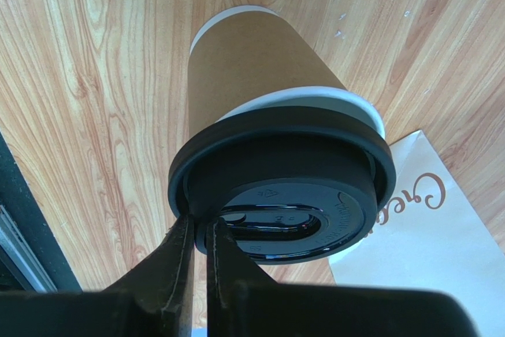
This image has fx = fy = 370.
Operator: is the black round lid thinner than 10 cm across
Robot: Yep.
Operator: From the camera, how far is the white paper bag?
Robot: ~25.8 cm.
Operator: Distance from the white paper bag at [430, 250] to the black round lid at [284, 170]?
Robot: ~19.8 cm.
